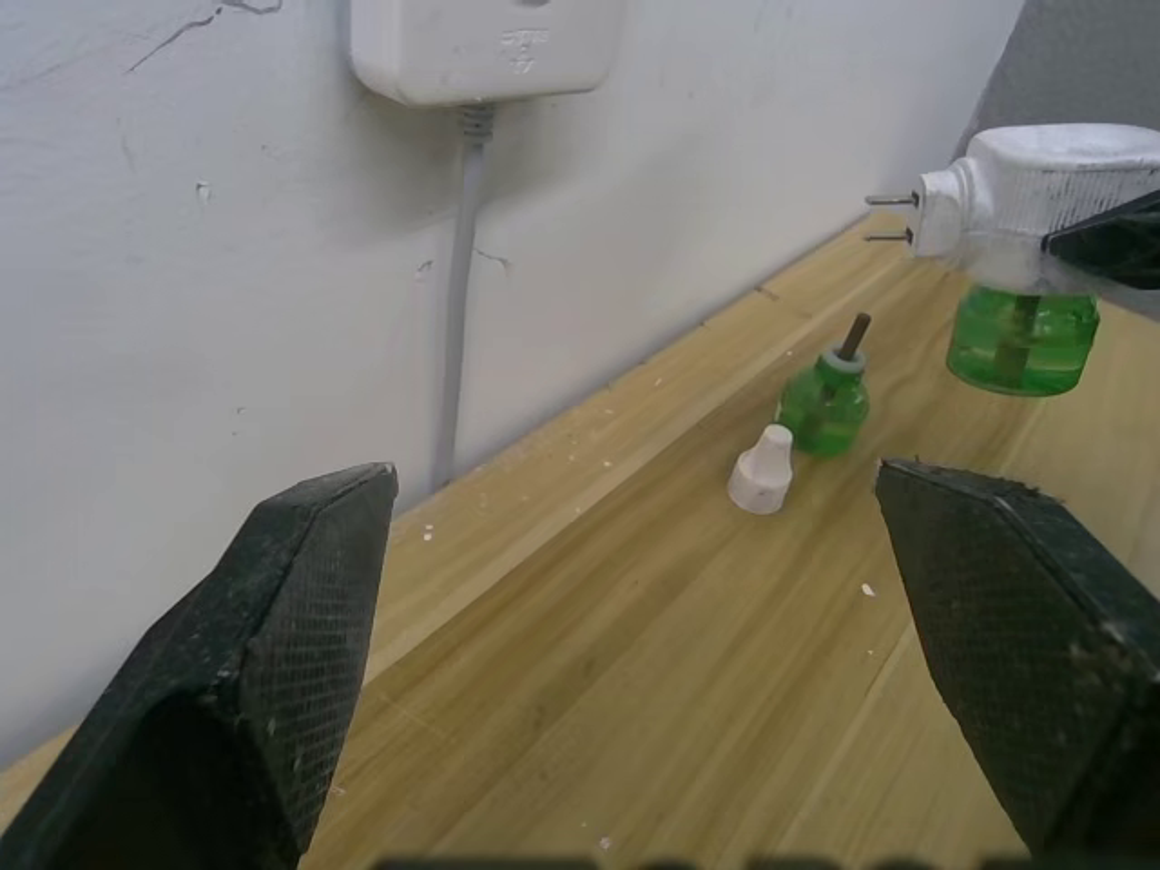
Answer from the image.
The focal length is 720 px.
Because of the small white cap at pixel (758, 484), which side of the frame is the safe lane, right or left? left
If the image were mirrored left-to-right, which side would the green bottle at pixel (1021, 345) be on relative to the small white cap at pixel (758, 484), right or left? left
